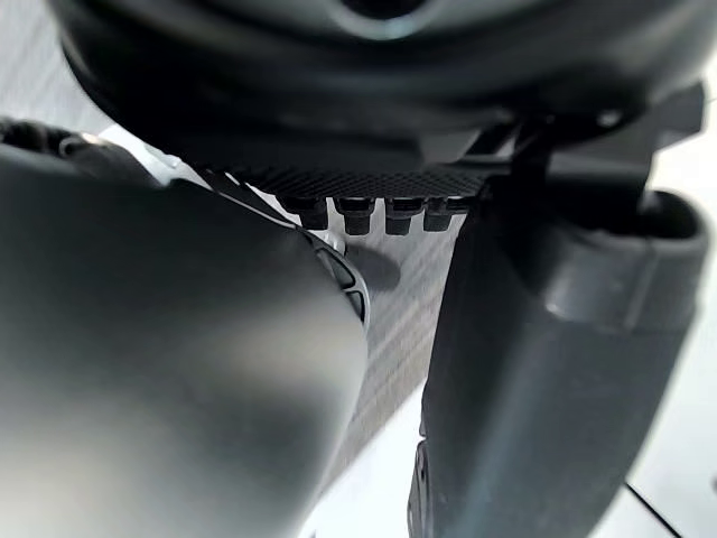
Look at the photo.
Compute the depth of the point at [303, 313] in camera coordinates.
approx. 0.115 m
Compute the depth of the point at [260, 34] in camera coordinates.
approx. 0.042 m
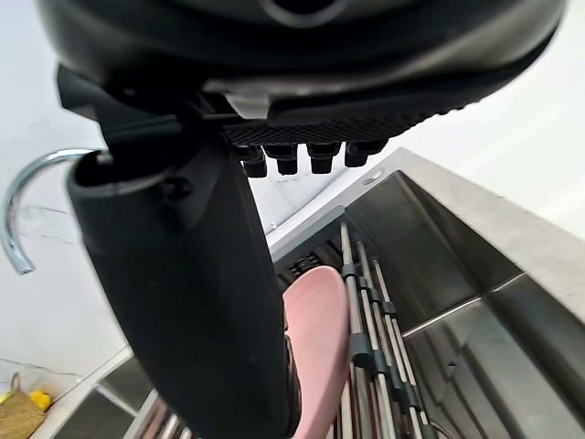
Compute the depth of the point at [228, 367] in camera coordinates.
approx. 0.062 m
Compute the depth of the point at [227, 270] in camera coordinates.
approx. 0.057 m
